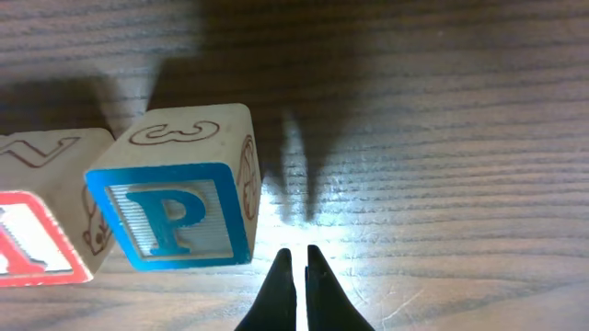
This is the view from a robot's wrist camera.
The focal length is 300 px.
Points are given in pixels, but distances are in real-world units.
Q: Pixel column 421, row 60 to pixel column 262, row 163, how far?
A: roughly 2.0 inches
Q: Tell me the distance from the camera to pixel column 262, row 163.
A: roughly 3.6 inches
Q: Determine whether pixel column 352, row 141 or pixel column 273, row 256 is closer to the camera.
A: pixel column 352, row 141
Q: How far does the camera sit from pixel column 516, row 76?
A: roughly 3.1 inches
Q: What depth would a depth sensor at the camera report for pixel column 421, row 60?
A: roughly 3.0 inches
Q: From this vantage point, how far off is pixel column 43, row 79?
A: roughly 3.1 inches
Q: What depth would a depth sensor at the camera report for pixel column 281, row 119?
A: roughly 3.3 inches
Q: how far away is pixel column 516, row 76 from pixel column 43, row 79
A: roughly 4.9 inches
